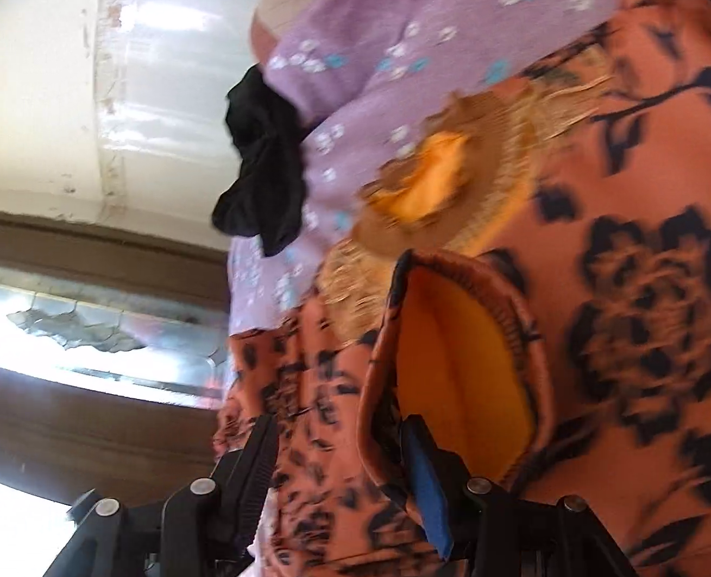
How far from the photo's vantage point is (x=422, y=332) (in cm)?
12.0

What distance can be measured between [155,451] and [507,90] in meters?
1.150

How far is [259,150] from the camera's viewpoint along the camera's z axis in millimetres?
553

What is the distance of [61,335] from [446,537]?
1.228m

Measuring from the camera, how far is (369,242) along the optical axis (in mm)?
248

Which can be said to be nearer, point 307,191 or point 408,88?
point 408,88

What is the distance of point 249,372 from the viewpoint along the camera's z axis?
330 millimetres

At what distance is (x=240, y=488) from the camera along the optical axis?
0.067m

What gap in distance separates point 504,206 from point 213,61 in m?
0.792

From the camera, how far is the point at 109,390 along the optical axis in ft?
2.664

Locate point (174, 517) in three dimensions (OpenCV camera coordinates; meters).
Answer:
(-0.038, 0.047, 0.050)

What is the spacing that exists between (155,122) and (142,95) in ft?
0.344

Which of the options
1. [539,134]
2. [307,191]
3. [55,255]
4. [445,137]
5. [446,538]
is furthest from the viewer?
[55,255]

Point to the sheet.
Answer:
[384, 17]

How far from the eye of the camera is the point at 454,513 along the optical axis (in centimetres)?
6.2

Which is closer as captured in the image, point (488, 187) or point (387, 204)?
point (488, 187)

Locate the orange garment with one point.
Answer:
(655, 305)

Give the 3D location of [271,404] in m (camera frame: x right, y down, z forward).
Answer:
(-0.084, 0.115, 0.312)

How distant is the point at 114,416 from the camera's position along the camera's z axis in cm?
78.4
